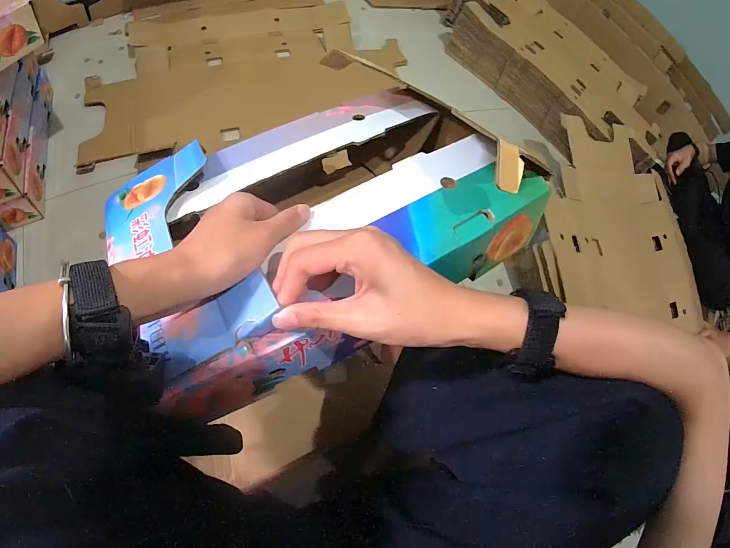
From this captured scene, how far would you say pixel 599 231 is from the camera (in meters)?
0.758

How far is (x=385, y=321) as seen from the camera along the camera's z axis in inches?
8.72

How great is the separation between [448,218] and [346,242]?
0.388 feet

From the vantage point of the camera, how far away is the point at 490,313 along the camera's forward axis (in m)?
0.222

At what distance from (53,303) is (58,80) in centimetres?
94.1

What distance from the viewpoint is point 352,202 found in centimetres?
30.9

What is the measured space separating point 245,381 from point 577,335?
23.3cm

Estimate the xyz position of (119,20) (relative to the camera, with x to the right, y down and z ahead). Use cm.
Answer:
(-68.6, -75.7, 75.7)

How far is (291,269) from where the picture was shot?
22.7 centimetres

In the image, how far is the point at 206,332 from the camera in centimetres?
23.7

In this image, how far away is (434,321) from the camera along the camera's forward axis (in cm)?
22.3

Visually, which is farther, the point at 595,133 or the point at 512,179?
the point at 595,133

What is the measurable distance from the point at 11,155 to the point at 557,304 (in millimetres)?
750

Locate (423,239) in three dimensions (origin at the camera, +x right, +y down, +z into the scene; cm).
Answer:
(4.5, -2.5, 28.9)

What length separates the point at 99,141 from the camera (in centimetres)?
59.7

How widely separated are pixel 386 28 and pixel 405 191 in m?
0.968

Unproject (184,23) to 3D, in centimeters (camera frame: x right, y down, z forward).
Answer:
(-45.4, -68.1, 77.2)

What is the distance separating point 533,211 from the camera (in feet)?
1.127

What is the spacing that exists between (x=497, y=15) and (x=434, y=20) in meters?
0.235
